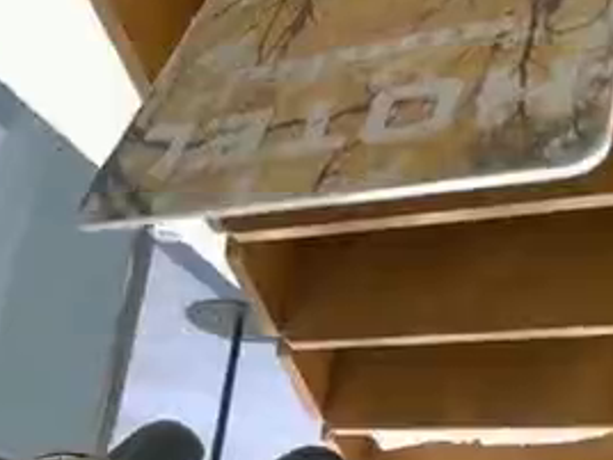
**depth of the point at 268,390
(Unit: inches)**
roughly 129.3 inches

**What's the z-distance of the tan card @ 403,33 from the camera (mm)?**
roughly 98 millimeters

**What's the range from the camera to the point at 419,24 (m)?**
roughly 0.097 meters

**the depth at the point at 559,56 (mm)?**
roughly 86 millimeters

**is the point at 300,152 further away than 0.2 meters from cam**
no

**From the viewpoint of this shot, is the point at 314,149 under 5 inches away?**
yes

